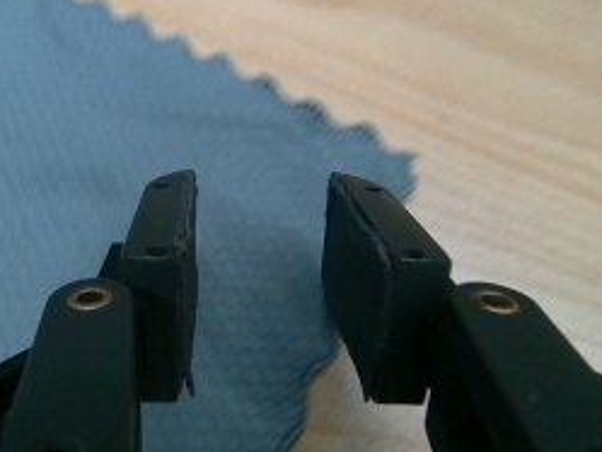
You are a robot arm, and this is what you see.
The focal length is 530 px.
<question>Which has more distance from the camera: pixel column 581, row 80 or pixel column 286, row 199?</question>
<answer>pixel column 581, row 80</answer>
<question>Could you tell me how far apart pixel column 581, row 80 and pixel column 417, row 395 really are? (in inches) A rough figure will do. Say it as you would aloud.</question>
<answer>four inches</answer>
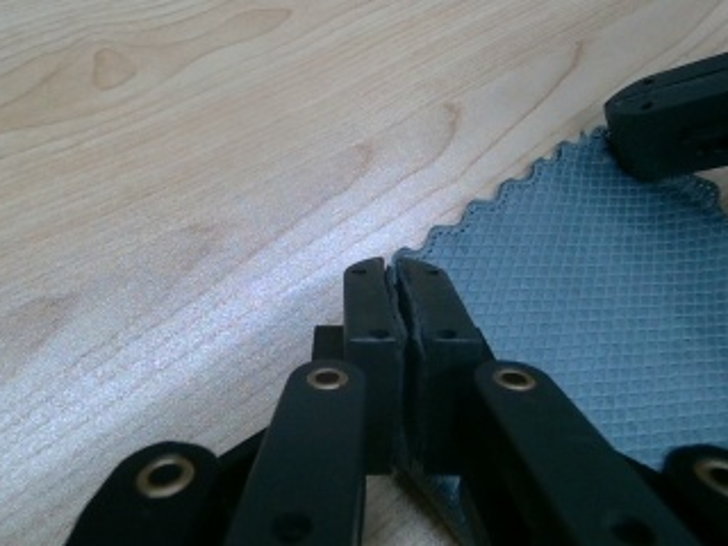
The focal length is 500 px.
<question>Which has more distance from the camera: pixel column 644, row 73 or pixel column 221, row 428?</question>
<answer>pixel column 644, row 73</answer>
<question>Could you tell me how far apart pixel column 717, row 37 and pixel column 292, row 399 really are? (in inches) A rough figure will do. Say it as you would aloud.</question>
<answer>nine inches</answer>
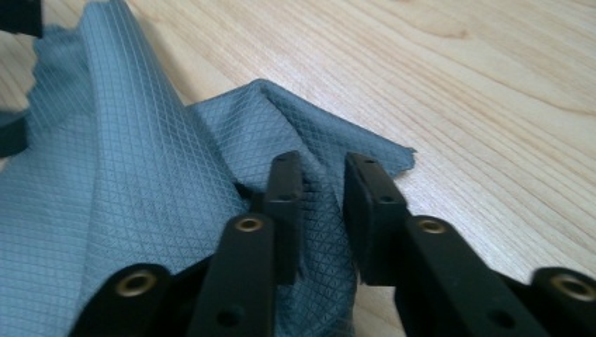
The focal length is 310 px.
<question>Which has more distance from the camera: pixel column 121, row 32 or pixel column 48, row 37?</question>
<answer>pixel column 48, row 37</answer>
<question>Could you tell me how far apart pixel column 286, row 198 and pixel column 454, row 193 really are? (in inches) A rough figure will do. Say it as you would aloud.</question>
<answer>three inches</answer>
